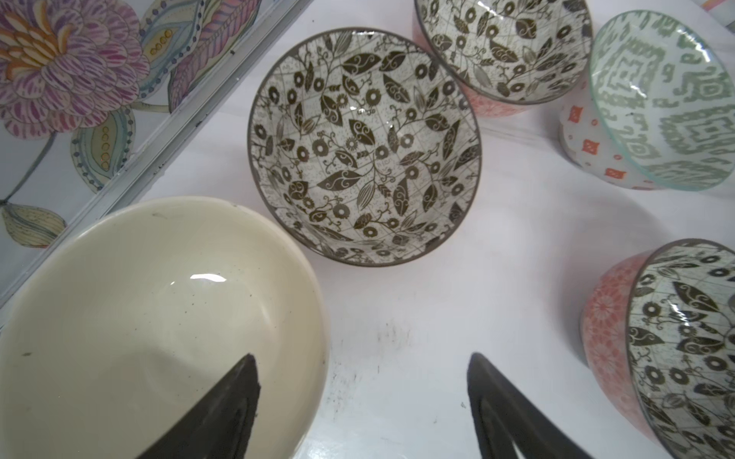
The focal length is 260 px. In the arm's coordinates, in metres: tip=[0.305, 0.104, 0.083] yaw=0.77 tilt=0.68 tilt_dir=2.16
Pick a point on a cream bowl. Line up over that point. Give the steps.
Cream bowl: pixel (185, 285)
Going straight down, the gripper lands at: (344, 332)
Gap right in the picture ≈ -0.095 m
Gap up in the picture ≈ 0.028 m
Picture right, in the arm's axes = (cos(yaw), sin(yaw)) = (cos(0.77), sin(0.77)) = (0.718, 0.696)
Picture up, in the arm's axes = (-sin(yaw), cos(yaw)) = (-0.696, 0.718)
Move = gap right × picture right + gap up × picture up = -0.095 × (0.718, 0.696) + 0.028 × (-0.696, 0.718) = (-0.088, -0.046) m
Goal = tip + move = (0.305, 0.104) + (-0.088, -0.046) = (0.217, 0.058) m
Length of the move = √((-0.088)² + (-0.046)²) = 0.099 m
Lined up before the move (within 0.02 m)? 0.099 ≥ 0.02, so no
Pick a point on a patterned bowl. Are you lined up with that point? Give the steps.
Patterned bowl: pixel (366, 150)
Going straight down, the gripper lands at: (344, 332)
Gap right in the picture ≈ 0.012 m
Gap up in the picture ≈ 0.112 m
Picture right, in the arm's axes = (cos(yaw), sin(yaw)) = (cos(0.77), sin(0.77)) = (0.718, 0.696)
Picture up, in the arm's axes = (-sin(yaw), cos(yaw)) = (-0.696, 0.718)
Move = gap right × picture right + gap up × picture up = 0.012 × (0.718, 0.696) + 0.112 × (-0.696, 0.718) = (-0.069, 0.089) m
Goal = tip + move = (0.305, 0.104) + (-0.069, 0.089) = (0.236, 0.193) m
Length of the move = √((-0.069)² + 0.089²) = 0.113 m
Lined up (within 0.02 m)? 0.113 ≥ 0.02, so no
